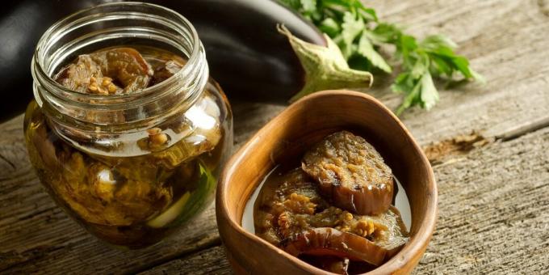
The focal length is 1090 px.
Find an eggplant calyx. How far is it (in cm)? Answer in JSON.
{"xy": [324, 66], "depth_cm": 48.0}
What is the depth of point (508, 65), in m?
0.525
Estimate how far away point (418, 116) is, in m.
0.501
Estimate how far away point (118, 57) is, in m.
0.415
